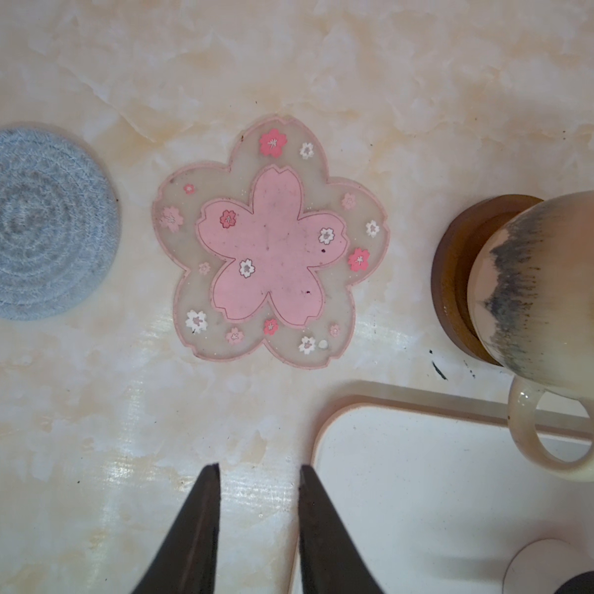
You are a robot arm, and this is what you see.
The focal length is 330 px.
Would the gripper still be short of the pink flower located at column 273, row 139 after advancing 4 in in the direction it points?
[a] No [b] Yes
b
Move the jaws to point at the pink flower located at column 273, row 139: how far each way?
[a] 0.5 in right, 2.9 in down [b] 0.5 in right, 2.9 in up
b
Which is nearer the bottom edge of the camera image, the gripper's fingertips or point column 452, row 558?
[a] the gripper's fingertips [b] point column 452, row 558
b
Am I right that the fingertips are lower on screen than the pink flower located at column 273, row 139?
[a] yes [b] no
a
